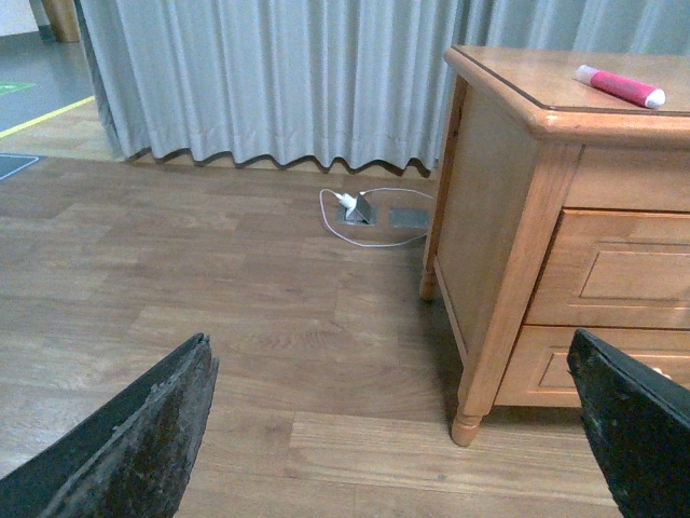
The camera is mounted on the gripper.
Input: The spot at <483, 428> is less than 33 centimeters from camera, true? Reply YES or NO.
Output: NO
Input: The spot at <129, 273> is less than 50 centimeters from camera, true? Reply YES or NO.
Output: NO
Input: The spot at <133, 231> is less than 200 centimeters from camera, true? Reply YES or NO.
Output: YES
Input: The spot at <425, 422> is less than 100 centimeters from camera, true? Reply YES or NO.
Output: YES
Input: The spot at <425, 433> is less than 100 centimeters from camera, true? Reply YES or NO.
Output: YES
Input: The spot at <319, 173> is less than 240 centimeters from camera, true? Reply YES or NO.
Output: YES
